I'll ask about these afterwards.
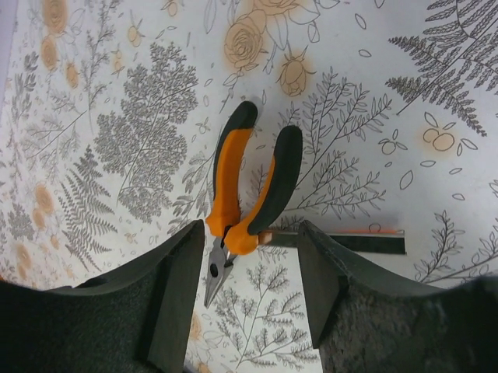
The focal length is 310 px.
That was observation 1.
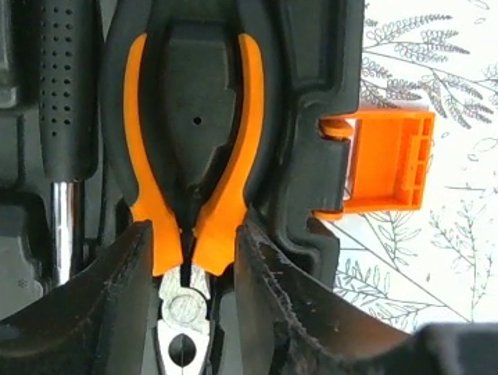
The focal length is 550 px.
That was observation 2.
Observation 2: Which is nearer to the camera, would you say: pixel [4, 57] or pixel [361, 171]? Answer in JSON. {"value": "pixel [4, 57]"}
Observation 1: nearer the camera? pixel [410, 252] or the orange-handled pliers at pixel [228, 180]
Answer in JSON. {"value": "pixel [410, 252]"}
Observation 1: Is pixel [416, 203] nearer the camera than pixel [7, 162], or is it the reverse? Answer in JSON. {"value": "pixel [416, 203]"}
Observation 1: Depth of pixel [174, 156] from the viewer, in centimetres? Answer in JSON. {"value_cm": 23.6}
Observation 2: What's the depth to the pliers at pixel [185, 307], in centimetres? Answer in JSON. {"value_cm": 18.4}
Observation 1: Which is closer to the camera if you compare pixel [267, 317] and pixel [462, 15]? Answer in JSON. {"value": "pixel [462, 15]"}
